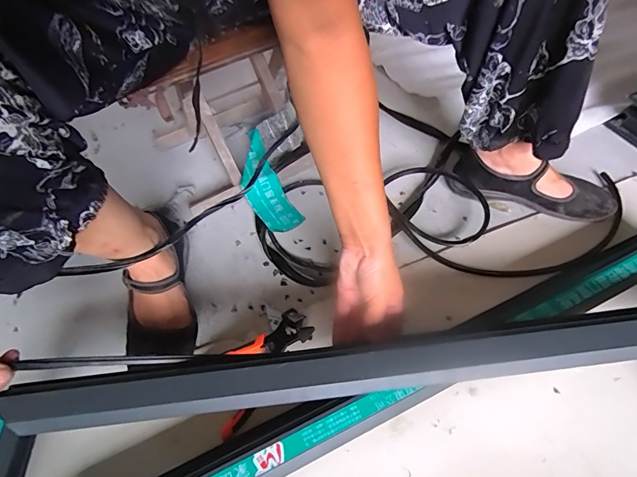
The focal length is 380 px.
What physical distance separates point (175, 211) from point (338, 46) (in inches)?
18.07

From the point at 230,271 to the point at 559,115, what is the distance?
50.1cm

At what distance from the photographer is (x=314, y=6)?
1.006ft

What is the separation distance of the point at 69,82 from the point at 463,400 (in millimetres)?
513

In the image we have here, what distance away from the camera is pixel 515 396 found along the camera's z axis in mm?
473

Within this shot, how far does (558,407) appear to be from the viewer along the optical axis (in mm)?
468

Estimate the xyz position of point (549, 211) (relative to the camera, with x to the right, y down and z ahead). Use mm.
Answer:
(376, -44, 624)

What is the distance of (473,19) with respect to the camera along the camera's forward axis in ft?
1.394

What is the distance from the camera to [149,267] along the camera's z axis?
479 mm

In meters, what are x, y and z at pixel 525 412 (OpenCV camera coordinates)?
(0.251, 0.211, 0.465)

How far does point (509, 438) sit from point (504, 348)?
5.72 inches

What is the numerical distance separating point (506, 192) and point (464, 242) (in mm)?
121

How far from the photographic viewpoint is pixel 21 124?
0.247 meters

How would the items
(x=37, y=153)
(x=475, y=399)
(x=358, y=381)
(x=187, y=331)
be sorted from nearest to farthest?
(x=37, y=153)
(x=358, y=381)
(x=475, y=399)
(x=187, y=331)

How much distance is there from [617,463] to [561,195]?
1.206ft

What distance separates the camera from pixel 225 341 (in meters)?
0.538

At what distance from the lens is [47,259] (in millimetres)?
304

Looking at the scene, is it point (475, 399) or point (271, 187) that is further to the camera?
point (271, 187)

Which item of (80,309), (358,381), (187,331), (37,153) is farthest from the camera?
(80,309)

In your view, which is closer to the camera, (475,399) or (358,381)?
(358,381)

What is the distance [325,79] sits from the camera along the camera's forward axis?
13.87 inches

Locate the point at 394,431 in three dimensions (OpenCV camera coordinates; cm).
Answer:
(9.1, 22.9, 45.5)

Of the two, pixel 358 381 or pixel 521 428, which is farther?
pixel 521 428
